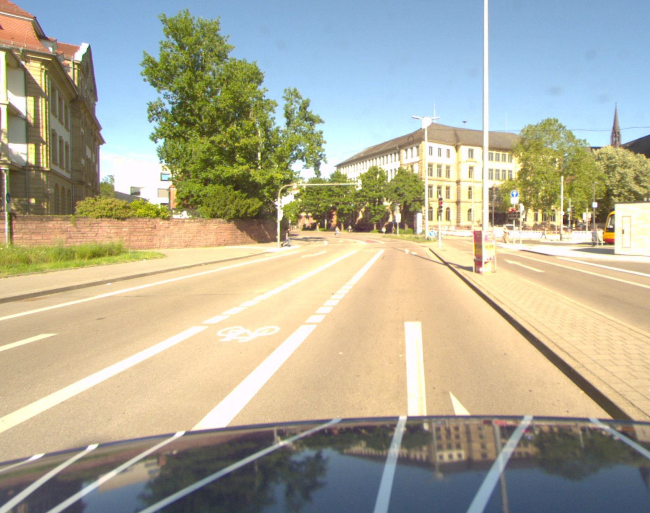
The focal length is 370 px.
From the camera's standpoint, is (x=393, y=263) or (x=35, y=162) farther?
(x=35, y=162)

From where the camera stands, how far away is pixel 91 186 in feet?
172

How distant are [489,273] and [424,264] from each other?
223 inches

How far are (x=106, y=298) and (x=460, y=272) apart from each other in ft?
32.5

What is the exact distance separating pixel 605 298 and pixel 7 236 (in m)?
28.3

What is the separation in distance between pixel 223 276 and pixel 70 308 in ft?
18.0

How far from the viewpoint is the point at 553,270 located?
1258cm

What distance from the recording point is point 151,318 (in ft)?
27.4

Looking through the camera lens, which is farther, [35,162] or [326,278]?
[35,162]

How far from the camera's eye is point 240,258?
22.4 metres

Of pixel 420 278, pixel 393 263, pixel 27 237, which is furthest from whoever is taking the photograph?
pixel 27 237

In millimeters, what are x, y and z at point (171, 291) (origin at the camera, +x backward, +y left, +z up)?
(-11957, 4169, -945)

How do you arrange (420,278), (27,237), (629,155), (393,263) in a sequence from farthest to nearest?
(629,155) → (27,237) → (393,263) → (420,278)

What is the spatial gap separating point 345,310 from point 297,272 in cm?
732

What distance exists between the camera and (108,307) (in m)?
9.85

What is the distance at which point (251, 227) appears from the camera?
120 ft

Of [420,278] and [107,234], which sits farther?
[107,234]

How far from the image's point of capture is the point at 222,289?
1172 cm

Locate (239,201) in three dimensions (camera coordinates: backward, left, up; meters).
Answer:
(-32.49, 6.55, 4.56)

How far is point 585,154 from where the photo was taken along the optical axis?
5169 centimetres

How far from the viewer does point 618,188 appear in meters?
53.8

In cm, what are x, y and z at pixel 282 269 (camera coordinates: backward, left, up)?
(-1624, 152, -51)

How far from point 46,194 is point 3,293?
27826 mm
